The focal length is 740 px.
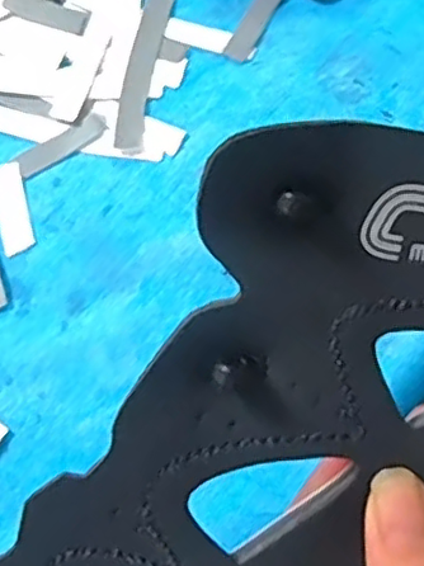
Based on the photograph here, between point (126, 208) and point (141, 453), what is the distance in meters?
0.18

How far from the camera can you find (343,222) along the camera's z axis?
159mm

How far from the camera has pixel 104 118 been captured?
0.35 m

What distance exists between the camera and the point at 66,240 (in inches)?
13.02

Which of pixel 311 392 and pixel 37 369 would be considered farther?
pixel 37 369

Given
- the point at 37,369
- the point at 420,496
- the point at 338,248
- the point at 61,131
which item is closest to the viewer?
the point at 338,248

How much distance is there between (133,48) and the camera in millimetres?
364

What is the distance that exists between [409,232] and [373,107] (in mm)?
198

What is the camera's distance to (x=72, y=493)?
6.95 inches

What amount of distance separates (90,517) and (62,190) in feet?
0.63

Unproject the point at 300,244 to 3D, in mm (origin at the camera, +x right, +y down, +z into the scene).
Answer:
(19, -9, 160)

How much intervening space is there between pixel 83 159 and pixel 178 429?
199 millimetres

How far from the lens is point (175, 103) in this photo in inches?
13.88

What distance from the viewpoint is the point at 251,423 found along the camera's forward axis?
0.18 meters

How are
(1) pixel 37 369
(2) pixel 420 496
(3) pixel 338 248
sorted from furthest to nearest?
1. (1) pixel 37 369
2. (2) pixel 420 496
3. (3) pixel 338 248

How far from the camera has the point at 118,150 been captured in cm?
34.3

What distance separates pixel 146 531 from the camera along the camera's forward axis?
0.596 ft

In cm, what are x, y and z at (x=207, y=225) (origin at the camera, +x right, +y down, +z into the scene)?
(-0.1, -1.3, 15.8)

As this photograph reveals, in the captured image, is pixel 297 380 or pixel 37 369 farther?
pixel 37 369

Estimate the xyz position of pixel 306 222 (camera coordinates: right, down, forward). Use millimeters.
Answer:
(20, -13, 157)

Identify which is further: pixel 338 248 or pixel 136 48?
pixel 136 48

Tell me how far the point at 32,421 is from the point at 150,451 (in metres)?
0.14

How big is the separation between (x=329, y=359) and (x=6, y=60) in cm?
26.4
